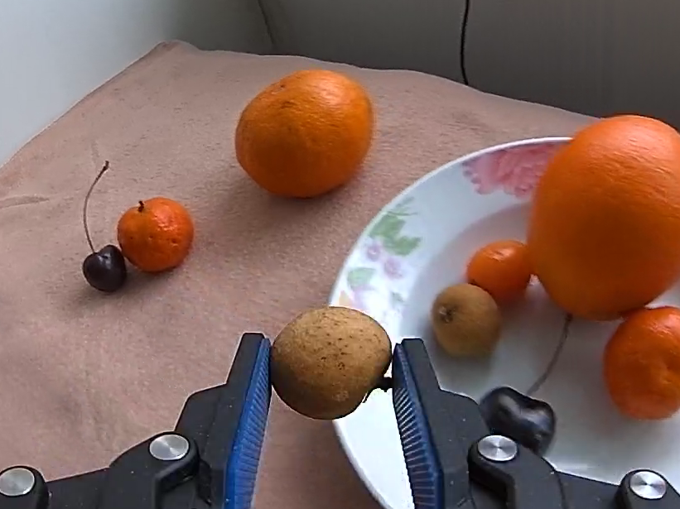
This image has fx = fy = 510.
Prompt: In image coordinates, is the brown longan located right or left of the dark cherry located at (522, 416)?
Response: left

Prompt: In the image, to move the dark cherry located at (522, 416) to the stemmed cherry located at (103, 267), is the direction down or up?
Response: up

Prompt: The stemmed cherry located at (103, 267) stays where it is. Does the dark cherry located at (522, 416) need to be moved left or right to reach it?
Response: left

